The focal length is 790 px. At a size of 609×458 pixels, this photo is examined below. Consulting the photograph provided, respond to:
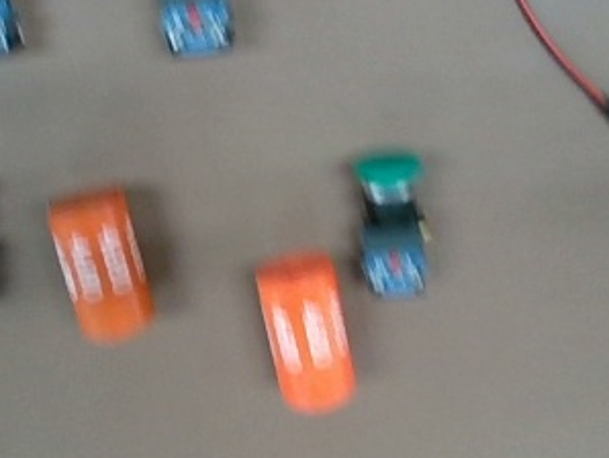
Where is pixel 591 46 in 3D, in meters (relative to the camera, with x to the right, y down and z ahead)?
(0.158, -0.101, 0.437)

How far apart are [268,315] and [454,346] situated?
0.125 metres

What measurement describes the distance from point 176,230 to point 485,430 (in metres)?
0.238

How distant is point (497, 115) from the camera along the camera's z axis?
45.1 cm

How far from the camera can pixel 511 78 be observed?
0.444 meters

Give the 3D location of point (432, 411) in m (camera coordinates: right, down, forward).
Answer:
(0.082, 0.118, 0.516)

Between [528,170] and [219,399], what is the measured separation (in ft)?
0.788

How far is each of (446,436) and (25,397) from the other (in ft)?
0.905

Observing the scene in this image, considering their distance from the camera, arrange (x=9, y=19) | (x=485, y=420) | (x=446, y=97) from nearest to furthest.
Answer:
(x=9, y=19) → (x=446, y=97) → (x=485, y=420)

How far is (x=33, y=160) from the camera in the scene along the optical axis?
18.19 inches

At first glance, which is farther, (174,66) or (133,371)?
(133,371)

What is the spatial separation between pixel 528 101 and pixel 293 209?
14.8cm

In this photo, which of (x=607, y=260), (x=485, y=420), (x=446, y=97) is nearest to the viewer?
(x=446, y=97)

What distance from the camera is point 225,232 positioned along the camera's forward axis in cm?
47.7

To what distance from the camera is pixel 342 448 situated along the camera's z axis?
526 millimetres

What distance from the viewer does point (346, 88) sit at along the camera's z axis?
1.467 feet

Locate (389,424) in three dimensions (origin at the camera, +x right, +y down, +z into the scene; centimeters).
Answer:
(5.5, 12.7, 51.9)

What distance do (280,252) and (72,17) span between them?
18.1cm

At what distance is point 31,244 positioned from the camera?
479 millimetres

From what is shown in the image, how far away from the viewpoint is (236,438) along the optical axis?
1.717 ft

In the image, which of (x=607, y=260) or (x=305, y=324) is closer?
(x=305, y=324)

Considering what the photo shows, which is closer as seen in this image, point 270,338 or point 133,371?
point 270,338

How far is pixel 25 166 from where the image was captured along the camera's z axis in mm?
463
